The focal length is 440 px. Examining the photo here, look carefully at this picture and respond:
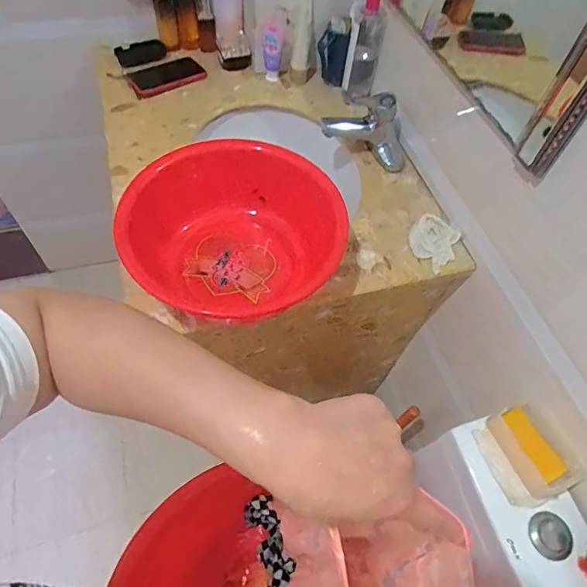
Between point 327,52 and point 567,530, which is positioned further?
point 327,52

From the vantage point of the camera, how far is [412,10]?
104.0 cm

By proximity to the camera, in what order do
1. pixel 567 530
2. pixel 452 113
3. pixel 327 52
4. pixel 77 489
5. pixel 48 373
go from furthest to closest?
pixel 77 489
pixel 327 52
pixel 452 113
pixel 567 530
pixel 48 373

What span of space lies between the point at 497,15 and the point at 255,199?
1.06 m

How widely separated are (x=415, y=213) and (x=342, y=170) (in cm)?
21.5

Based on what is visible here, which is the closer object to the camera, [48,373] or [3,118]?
[48,373]

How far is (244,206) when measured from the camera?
761mm

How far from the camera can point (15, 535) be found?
137.3 cm

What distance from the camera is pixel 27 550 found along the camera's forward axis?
1.37 meters

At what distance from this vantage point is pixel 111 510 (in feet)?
4.80

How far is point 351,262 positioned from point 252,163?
233 millimetres

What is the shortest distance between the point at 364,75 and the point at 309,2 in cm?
18.9

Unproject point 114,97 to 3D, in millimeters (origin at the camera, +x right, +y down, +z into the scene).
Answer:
(-437, -477, 1079)

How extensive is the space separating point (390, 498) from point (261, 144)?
60.5 centimetres

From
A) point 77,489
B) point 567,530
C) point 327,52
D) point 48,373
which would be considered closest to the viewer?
point 48,373

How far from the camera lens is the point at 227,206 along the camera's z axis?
0.76 m

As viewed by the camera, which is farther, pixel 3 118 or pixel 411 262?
pixel 3 118

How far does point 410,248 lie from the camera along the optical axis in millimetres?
773

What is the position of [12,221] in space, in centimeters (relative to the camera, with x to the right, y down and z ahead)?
(-102.5, -26.4, 161.2)

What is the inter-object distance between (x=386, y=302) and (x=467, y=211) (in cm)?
25.4

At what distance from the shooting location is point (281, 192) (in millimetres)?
758

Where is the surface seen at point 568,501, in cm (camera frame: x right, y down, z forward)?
(39.3, 29.8, 63.4)

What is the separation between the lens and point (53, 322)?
311mm
